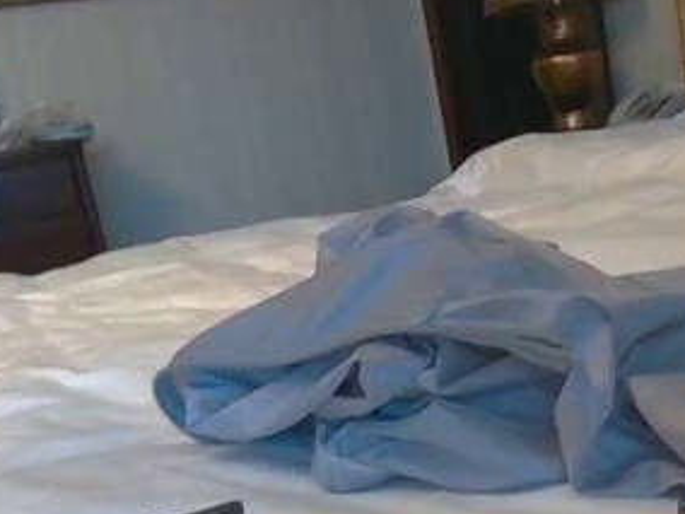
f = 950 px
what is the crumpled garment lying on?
a bed with white covers
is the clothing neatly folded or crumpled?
it's crumpled up in a loose heap.
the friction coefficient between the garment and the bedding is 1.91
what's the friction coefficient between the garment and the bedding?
it's 1.91
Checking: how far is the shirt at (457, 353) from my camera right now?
Around 0.44 meters
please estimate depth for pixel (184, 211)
Around 3.79 meters
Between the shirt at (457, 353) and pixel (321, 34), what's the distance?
Around 3.66 meters
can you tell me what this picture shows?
a crumpled blue piece of clothing lies on a white bed in a room with a blue-grey wall, dark wooden furniture and a brass-coloured lamp base in the background.
